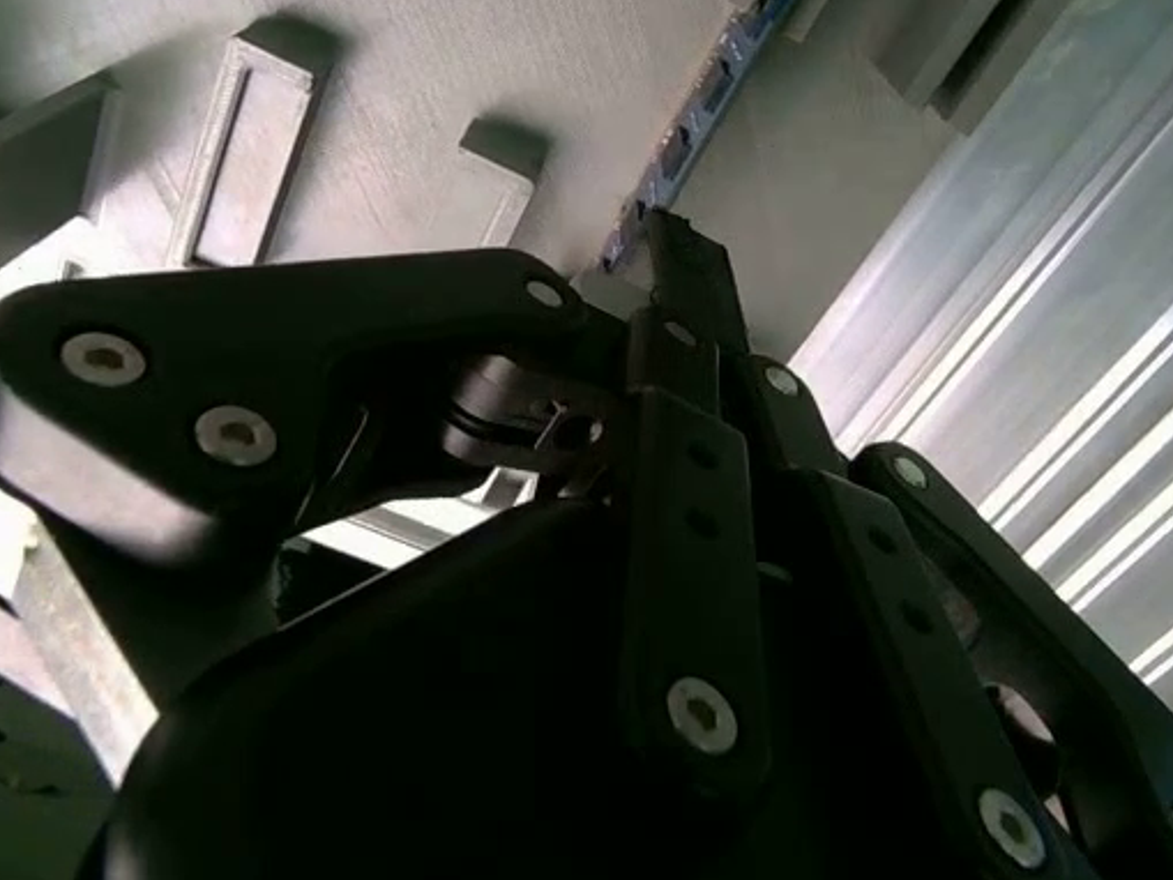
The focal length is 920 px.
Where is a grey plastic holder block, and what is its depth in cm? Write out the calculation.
Pixel: (277, 63)
Edge pixels: (203, 132), (295, 163)
Apparent size = sqrt((295 - 203)^2 + (163 - 132)^2) = 97 px
True size ≈ 1.8 cm
Depth = focal length * true size / apparent size = 920 * 1.8 / 97 = 17.1 cm
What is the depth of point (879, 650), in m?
0.080
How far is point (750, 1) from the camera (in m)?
0.153
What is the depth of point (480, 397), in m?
0.113
